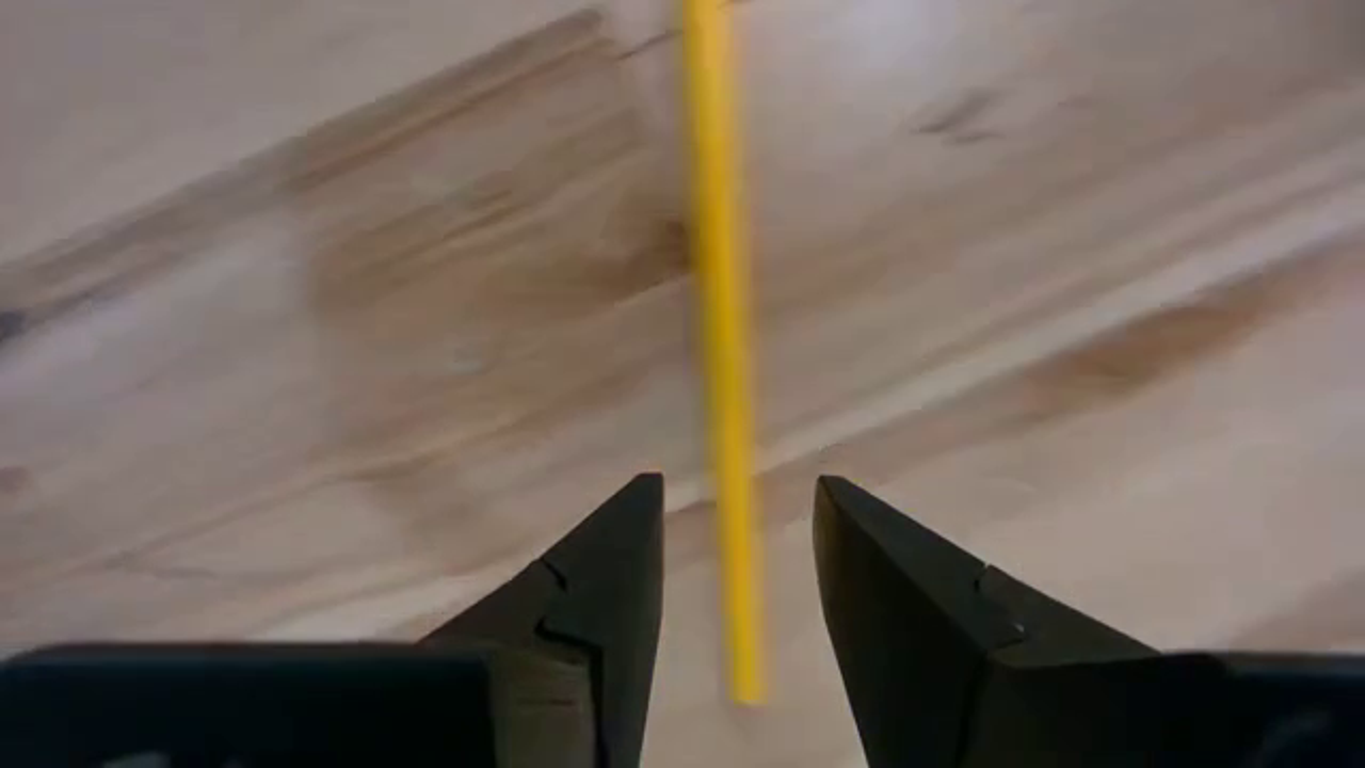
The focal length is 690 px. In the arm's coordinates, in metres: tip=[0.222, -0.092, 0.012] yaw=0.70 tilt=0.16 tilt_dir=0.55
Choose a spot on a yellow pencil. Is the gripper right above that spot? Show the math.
Yellow pencil: pixel (721, 321)
Spot straight below the gripper: (719, 439)
Gap right in the picture ~ 0.001 m
Gap up in the picture ~ 0.024 m
Picture right, in the arm's axes = (cos(yaw), sin(yaw)) = (cos(0.70), sin(0.70)) = (0.765, 0.644)
Picture up, in the arm's axes = (-sin(yaw), cos(yaw)) = (-0.644, 0.765)
Move = gap right * picture right + gap up * picture up = 0.001 * (0.765, 0.644) + 0.024 * (-0.644, 0.765) = (-0.015, 0.019) m
Target = tip + move = (0.222, -0.092) + (-0.015, 0.019) = (0.207, -0.073) m
Length of the move = sqrt((-0.015)**2 + 0.019**2) = 0.024 m
Lined up (within 0.02 m)? 0.024 >= 0.02, so no
